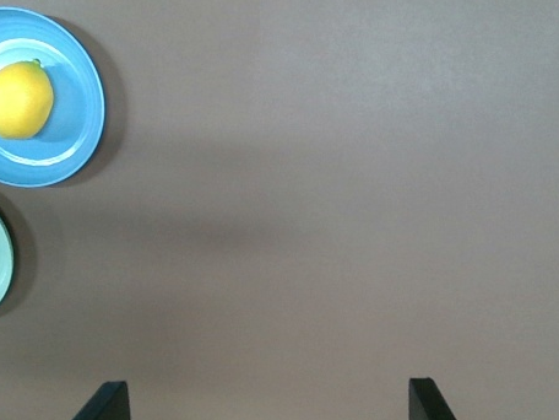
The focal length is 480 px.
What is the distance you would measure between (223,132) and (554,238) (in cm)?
42.4

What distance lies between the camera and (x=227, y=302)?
2.023ft

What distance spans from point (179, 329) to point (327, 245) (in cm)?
22.7

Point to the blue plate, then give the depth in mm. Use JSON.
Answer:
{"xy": [72, 133], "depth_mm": 572}

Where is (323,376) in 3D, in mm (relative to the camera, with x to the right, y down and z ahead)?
(58, 222, 630)

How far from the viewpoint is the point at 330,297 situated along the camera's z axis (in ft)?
1.983

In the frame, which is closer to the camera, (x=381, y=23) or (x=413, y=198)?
(x=381, y=23)

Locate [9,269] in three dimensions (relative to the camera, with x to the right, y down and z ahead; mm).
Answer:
(-341, 75, 611)

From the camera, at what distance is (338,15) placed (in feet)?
1.730

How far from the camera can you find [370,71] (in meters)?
0.538

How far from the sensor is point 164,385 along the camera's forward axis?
0.651m

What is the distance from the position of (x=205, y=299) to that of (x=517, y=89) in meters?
0.456

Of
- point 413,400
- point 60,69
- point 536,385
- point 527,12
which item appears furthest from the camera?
point 536,385

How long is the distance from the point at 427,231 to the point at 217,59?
32.2cm

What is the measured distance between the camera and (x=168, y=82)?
0.560 meters

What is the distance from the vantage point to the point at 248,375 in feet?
2.093

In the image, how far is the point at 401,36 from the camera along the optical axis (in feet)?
1.728

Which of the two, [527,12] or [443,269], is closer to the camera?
[527,12]
